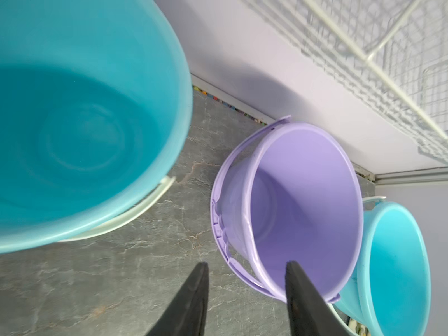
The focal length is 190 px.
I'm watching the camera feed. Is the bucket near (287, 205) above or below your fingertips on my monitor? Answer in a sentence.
In the photo, the bucket near (287, 205) is above the fingertips.
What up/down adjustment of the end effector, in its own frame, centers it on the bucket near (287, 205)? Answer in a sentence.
Go 5.5 inches down.
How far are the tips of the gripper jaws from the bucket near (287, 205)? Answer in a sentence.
It measures 11.0 inches.
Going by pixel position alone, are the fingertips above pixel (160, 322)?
Yes.
